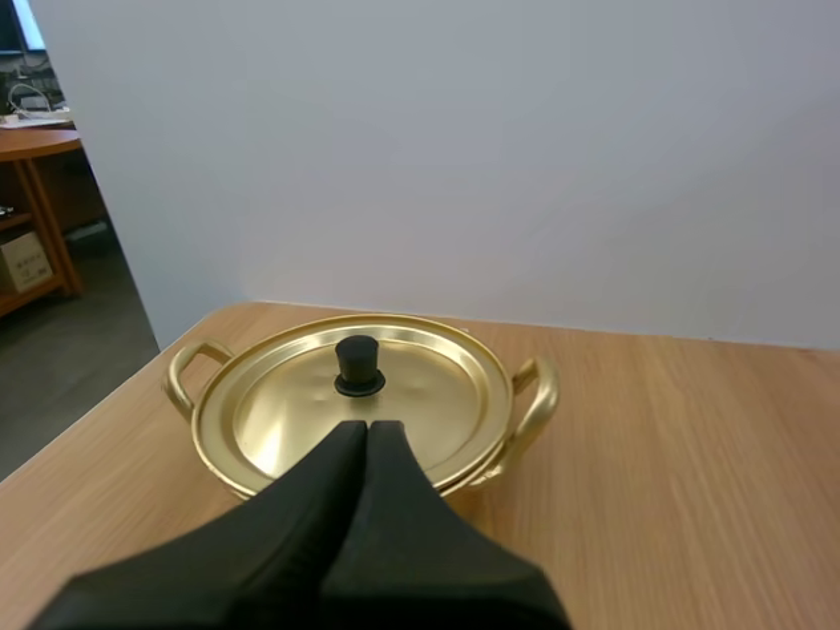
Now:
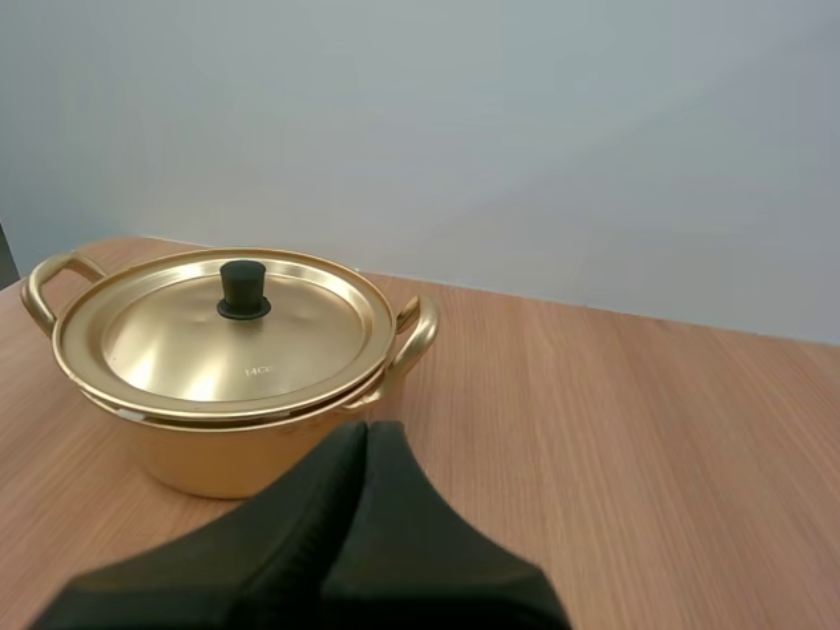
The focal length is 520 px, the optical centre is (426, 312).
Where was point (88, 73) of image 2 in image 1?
[206, 162]
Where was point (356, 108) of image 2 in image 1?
[450, 161]
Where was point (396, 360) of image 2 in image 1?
[518, 432]
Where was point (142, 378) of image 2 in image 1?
[269, 462]
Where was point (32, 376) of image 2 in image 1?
[174, 449]
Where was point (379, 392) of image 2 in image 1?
[501, 465]
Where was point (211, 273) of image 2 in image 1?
[327, 343]
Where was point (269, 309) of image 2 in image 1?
[383, 382]
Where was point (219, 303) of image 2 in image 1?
[337, 379]
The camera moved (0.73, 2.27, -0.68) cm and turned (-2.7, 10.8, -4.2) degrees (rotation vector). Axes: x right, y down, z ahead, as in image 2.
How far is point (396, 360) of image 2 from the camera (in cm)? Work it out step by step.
Match in image 1: (518, 432)
Lens distortion: small
Corrected for the turn = (518, 432) rotated by (2.7, -10.8, 4.2) degrees = (411, 408)
Parallax in y = 408 - 360 = 48 px
Pixels from centre = 408 - 312 = 96 px
Depth = (focal length · move down - pixels from centre · move ahead) / parallax = (520 · 2.27 - 96 · (-0.68)) / 48 = (1180.4 - (-65.28)) / 48 = 1245.68 / 48 = 26.0 cm
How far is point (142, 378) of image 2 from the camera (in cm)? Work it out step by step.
Match in image 1: (269, 462)
Lens distortion: small
Corrected for the turn = (269, 462) rotated by (2.7, -10.8, 4.2) degrees = (146, 430)
Parallax in y = 430 - 378 = 52 px
Pixels from centre = 430 - 312 = 118 px
Depth = (focal length · move down - pixels from centre · move ahead) / parallax = (520 · 2.27 - 118 · (-0.68)) / 52 = (1180.4 - (-80.24)) / 52 = 1260.64 / 52 = 24.2 cm
